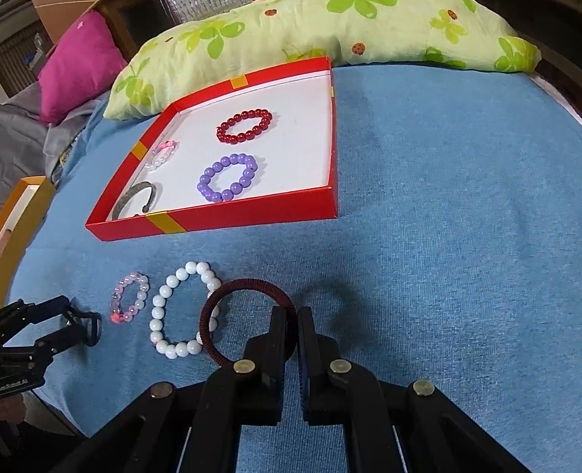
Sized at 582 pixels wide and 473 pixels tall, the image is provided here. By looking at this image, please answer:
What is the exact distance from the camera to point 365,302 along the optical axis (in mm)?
143

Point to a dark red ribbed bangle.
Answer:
(214, 307)

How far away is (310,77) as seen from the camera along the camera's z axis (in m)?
0.325

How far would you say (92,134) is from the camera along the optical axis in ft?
1.760

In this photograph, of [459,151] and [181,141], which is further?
[181,141]

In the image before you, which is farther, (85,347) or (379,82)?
(379,82)

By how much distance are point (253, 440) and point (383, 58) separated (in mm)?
441

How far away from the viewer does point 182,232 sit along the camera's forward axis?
8.51 inches

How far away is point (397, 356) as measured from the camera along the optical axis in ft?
0.398

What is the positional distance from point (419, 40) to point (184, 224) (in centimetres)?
37.8

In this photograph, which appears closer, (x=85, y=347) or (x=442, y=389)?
(x=442, y=389)

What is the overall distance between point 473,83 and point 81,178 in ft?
2.328

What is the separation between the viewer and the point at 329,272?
161 mm

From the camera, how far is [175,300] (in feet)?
0.586

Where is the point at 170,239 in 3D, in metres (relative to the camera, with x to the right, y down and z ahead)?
(-0.105, 0.002, 0.217)

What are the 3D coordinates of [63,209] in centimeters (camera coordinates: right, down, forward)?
(-43.2, -5.6, 37.2)

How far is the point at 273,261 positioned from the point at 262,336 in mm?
81

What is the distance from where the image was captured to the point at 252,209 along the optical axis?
0.182 m
